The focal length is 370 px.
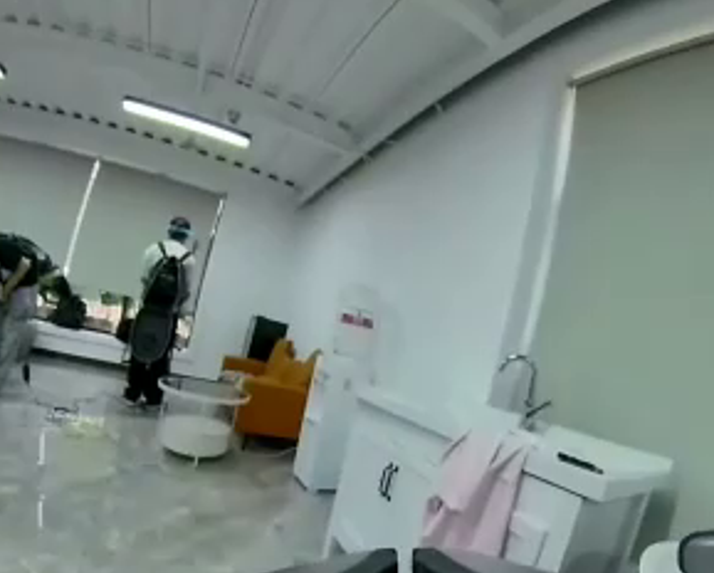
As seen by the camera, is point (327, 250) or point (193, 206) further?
point (193, 206)

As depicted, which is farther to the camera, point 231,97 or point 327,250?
point 327,250

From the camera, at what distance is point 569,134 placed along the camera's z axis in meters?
1.711

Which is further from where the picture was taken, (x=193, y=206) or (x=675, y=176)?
(x=193, y=206)

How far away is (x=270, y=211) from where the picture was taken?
17.329 ft

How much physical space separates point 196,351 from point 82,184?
2684mm

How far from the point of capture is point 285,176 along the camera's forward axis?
522.8cm

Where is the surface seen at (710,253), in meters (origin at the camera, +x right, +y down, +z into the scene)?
(1.163, -0.176, 0.958)

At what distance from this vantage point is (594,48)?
5.135 ft

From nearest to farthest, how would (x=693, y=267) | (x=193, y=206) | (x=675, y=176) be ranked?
1. (x=693, y=267)
2. (x=675, y=176)
3. (x=193, y=206)

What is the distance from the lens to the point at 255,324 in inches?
178.04

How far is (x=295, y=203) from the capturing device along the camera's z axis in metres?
5.431

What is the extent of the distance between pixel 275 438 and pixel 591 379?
8.298 ft

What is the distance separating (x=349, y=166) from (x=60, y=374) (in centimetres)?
380.9

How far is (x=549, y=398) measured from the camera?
1.345 metres

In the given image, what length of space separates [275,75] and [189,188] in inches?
97.02

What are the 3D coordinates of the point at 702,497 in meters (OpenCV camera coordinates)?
(1.021, 0.576, 0.707)

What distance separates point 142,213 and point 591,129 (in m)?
4.995

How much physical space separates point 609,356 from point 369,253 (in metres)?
2.094

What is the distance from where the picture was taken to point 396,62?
8.584 ft

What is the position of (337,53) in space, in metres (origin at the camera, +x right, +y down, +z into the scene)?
(-0.172, -1.732, 2.671)

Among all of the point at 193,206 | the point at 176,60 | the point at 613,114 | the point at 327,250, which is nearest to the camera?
the point at 613,114

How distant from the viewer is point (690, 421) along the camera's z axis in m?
0.838
